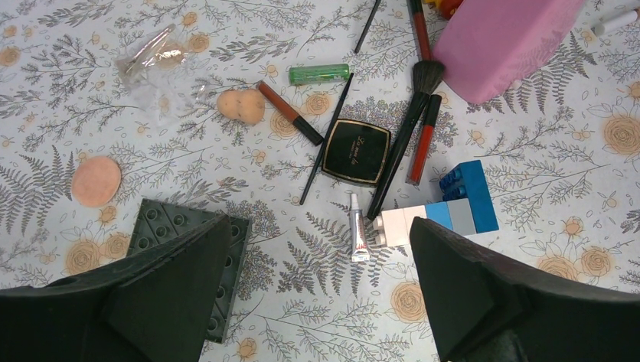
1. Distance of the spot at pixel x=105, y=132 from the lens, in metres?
0.403
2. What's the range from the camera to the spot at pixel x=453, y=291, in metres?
0.101
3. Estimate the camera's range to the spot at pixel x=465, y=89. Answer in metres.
0.357
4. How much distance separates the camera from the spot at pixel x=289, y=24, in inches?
16.2
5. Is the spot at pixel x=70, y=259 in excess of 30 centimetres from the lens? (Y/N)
Y
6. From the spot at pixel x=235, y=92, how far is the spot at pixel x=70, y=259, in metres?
0.267
